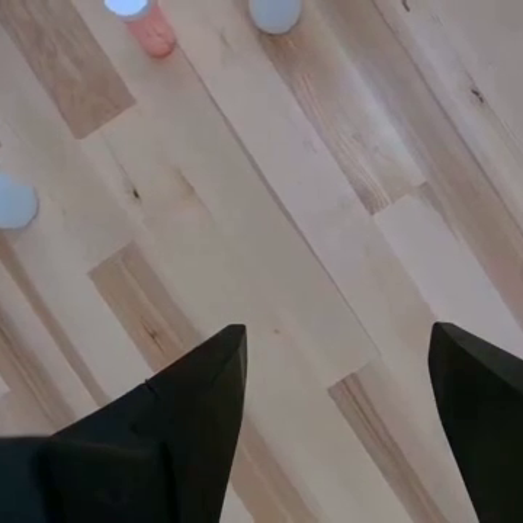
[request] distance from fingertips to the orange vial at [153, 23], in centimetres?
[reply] About 24.1 cm straight-line.
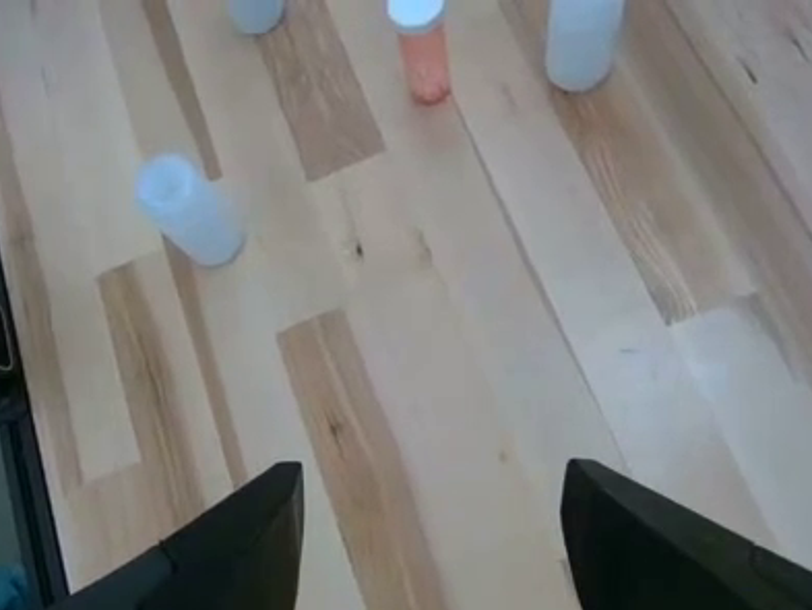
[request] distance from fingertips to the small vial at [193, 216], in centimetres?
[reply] About 24.9 cm straight-line.
